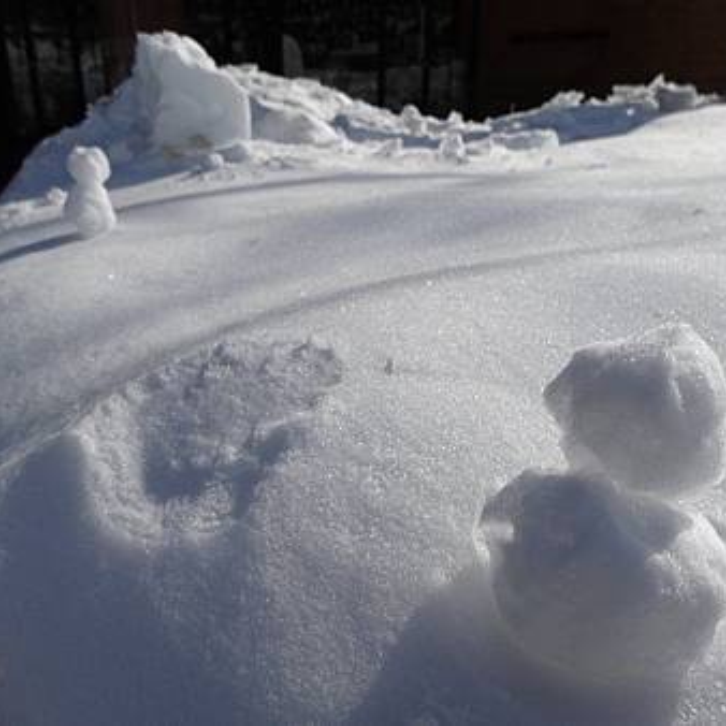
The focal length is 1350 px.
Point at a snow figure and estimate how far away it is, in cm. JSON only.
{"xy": [617, 523], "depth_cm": 59.3}
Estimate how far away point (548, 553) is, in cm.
59.1
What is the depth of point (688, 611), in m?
0.580
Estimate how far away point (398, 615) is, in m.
0.626
